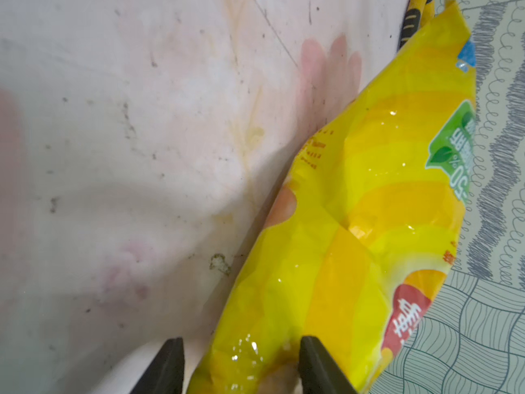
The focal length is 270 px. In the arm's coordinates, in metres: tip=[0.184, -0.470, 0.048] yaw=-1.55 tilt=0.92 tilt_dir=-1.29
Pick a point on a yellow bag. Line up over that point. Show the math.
Yellow bag: at (364, 214)
Spot straight below the gripper: (244, 354)
Error right in the image: about 0.059 m
Error up in the image: about 0.036 m
Image right, in the arm's axes = (cos(yaw), sin(yaw)) = (cos(-1.55), sin(-1.55)) = (0.021, -1.000)
Image up, in the arm's axes = (-sin(yaw), cos(yaw)) = (1.000, 0.021)
Move = error right * image right + error up * image up = 0.059 * (0.021, -1.000) + 0.036 * (1.000, 0.021) = (0.037, -0.058) m
Goal = tip + move = (0.184, -0.470) + (0.037, -0.058) = (0.221, -0.528) m
Distance to move = sqrt(0.037^2 + (-0.058)^2) = 0.069 m
Lined up already (within 0.02 m)? 0.069 >= 0.02, so no
